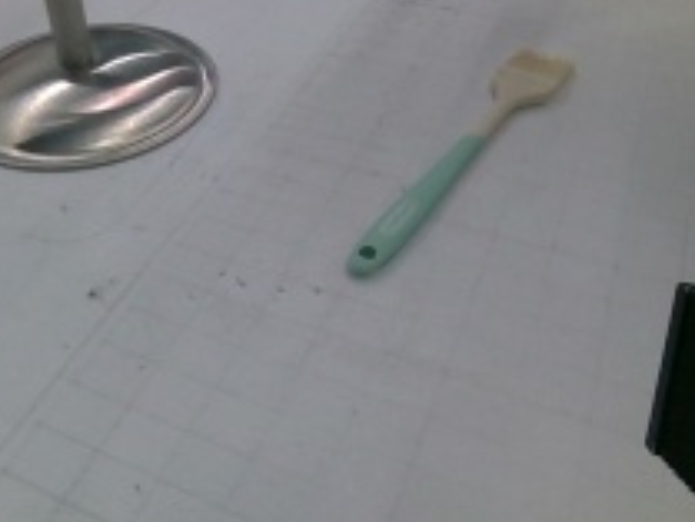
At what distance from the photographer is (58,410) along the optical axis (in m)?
0.237

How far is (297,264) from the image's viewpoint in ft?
0.975

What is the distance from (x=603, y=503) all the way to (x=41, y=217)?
0.244m

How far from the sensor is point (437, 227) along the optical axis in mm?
318

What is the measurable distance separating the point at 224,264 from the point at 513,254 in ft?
0.389

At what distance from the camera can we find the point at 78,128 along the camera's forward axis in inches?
13.69

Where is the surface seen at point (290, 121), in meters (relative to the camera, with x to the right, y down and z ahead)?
(-0.030, -0.071, 0.370)

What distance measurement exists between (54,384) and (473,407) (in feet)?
0.479

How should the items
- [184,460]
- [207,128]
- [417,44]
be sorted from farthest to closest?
[417,44]
[207,128]
[184,460]

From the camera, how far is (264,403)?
0.808 ft

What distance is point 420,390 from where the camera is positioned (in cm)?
25.7

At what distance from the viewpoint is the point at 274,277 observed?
0.951ft

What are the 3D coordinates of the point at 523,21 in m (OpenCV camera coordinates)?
(0.103, -0.144, 0.458)

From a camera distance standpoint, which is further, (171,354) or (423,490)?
(171,354)

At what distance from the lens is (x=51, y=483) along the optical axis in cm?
21.8

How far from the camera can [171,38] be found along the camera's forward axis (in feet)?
1.370

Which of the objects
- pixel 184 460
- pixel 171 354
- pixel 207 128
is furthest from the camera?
pixel 207 128

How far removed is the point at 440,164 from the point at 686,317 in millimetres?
250

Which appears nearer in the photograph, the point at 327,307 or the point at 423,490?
the point at 423,490

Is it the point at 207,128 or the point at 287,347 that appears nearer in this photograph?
the point at 287,347

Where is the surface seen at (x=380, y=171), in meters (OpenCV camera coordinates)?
(0.014, -0.042, 0.344)

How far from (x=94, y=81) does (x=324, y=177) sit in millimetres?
143

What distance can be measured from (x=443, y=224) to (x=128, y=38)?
22.6cm
